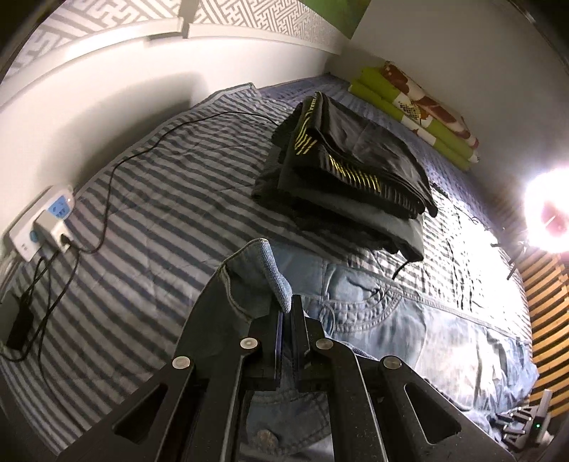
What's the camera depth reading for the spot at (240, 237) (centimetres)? 27.4 centimetres
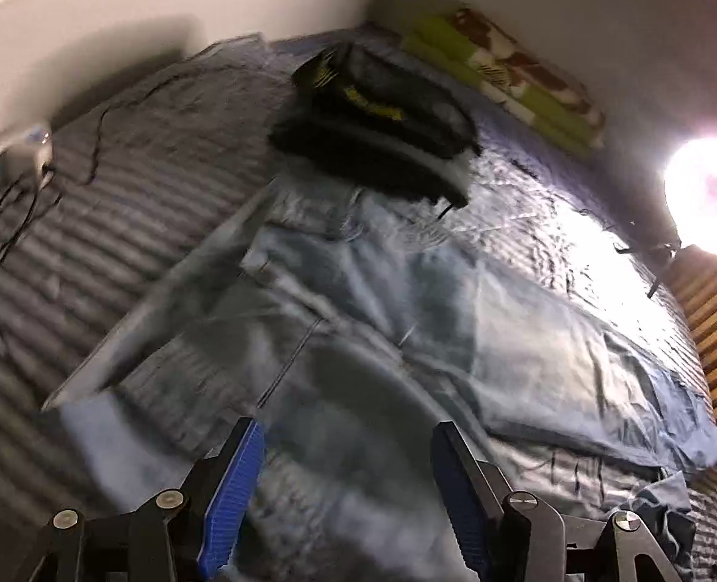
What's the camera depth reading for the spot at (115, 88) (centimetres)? 44.7 centimetres
